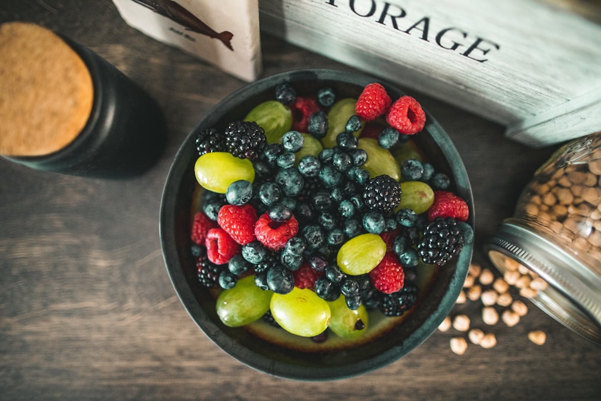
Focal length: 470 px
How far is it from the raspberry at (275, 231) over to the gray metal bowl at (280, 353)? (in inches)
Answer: approx. 3.2 in
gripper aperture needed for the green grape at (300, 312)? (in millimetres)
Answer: approx. 24 mm
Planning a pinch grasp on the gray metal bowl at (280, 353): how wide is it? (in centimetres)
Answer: approx. 16.8 cm
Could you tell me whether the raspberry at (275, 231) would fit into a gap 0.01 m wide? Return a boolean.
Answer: false
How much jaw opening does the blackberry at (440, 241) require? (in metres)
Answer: approx. 0.020 m
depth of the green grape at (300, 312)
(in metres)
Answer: approx. 0.228 m
